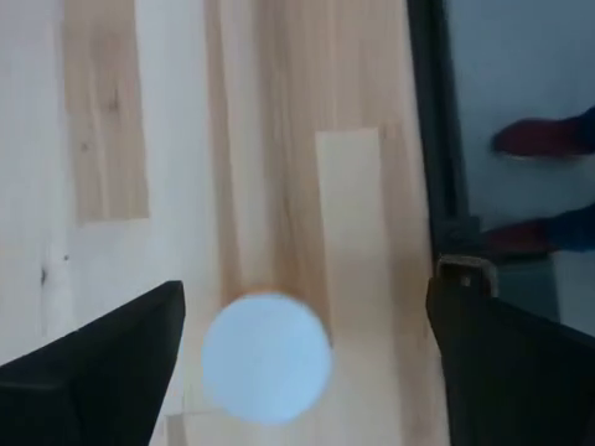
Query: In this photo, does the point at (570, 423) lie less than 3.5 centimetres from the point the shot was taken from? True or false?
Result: false
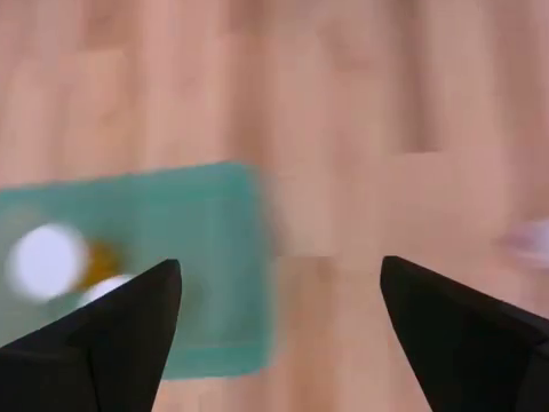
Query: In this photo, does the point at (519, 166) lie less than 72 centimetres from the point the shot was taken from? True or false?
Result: true
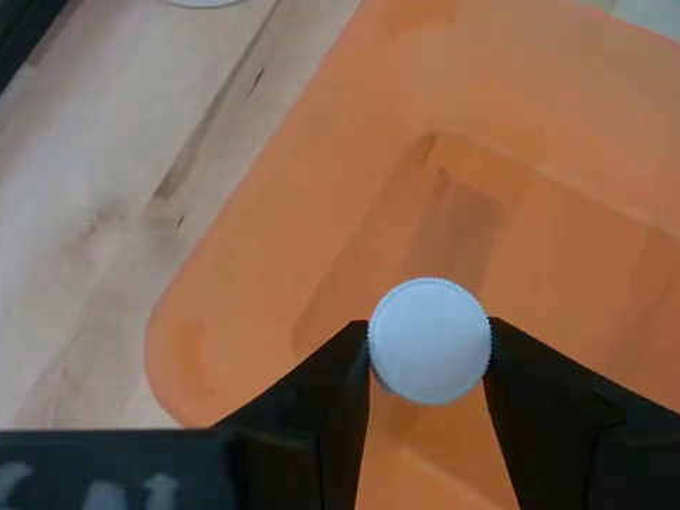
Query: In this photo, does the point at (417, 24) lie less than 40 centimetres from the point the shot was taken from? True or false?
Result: true
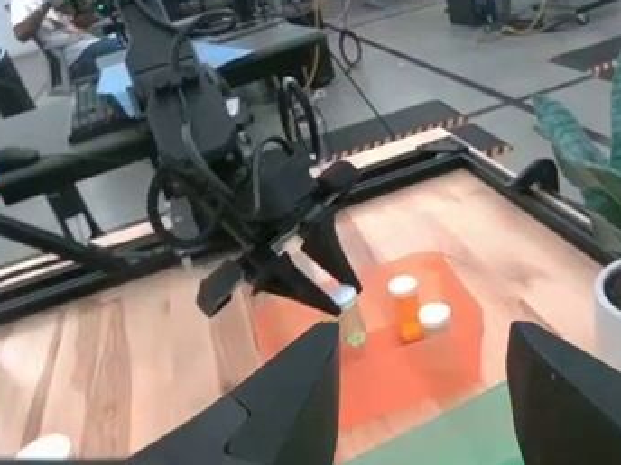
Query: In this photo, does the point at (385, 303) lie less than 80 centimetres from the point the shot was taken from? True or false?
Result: true
